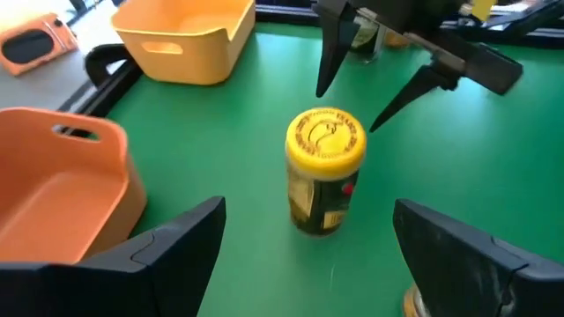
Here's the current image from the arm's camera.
Distance between pixel (x=218, y=81) and pixel (x=352, y=180) please
Measure in centimeters. Tell me briefly. That's roughly 24.6 cm.
Distance between pixel (x=100, y=216) and pixel (x=343, y=303) please
Measure in centimeters. Tell me briefly. That's roughly 22.2 cm.
Distance between pixel (x=285, y=247) and pixel (x=415, y=117) please
Measure in centimeters. Tell me briefly. That's roughly 20.8 cm.
How far back from the lens is pixel (x=343, y=303), in centimeters? Tell me briefly. 21.0 cm or so.
How far from the camera would you say pixel (x=415, y=117) is, in centimeters? Tell me briefly. The camera is 32.0 cm from pixel (x=415, y=117).
For this image, is pixel (x=100, y=216) less than 50 cm away from the camera? Yes or no? Yes
Is pixel (x=352, y=180) or is pixel (x=218, y=81) the farther one from the camera? Tell me briefly. Pixel (x=218, y=81), I'd say.
